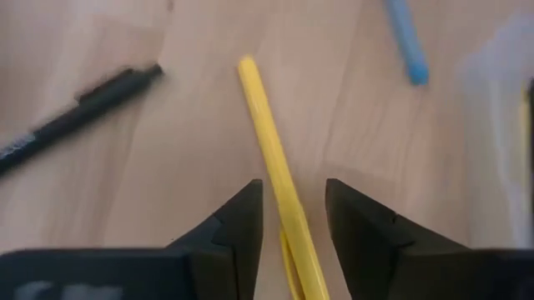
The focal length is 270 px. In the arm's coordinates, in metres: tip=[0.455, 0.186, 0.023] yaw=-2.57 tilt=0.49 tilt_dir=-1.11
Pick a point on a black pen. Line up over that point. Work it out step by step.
Black pen: at (112, 94)
Spot straight below the gripper: (286, 193)
Offset right in the picture ~ -0.082 m
Offset up in the picture ~ 0.046 m
Picture right, in the arm's axes = (cos(yaw), sin(yaw)) = (cos(-2.57), sin(-2.57)) = (-0.841, -0.541)
Picture up, in the arm's axes = (-sin(yaw), cos(yaw)) = (0.541, -0.841)
Move = offset right * picture right + offset up * picture up = -0.082 * (-0.841, -0.541) + 0.046 * (0.541, -0.841) = (0.094, 0.006) m
New position = tip + move = (0.455, 0.186) + (0.094, 0.006) = (0.549, 0.192) m
Distance to move = sqrt(0.094**2 + 0.006**2) = 0.094 m
Lined up already (within 0.02 m)? 0.094 >= 0.02, so no
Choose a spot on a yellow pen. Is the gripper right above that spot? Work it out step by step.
Yellow pen: at (295, 229)
Spot straight below the gripper: (286, 193)
Offset right in the picture ~ 0.004 m
Offset up in the picture ~ -0.017 m
Picture right, in the arm's axes = (cos(yaw), sin(yaw)) = (cos(-2.57), sin(-2.57)) = (-0.841, -0.541)
Picture up, in the arm's axes = (-sin(yaw), cos(yaw)) = (0.541, -0.841)
Move = offset right * picture right + offset up * picture up = 0.004 * (-0.841, -0.541) + (-0.017) * (0.541, -0.841) = (-0.013, 0.012) m
New position = tip + move = (0.455, 0.186) + (-0.013, 0.012) = (0.442, 0.198) m
Distance to move = sqrt((-0.013)**2 + 0.012**2) = 0.018 m
Lined up (within 0.02 m)? 0.018 < 0.02, so yes
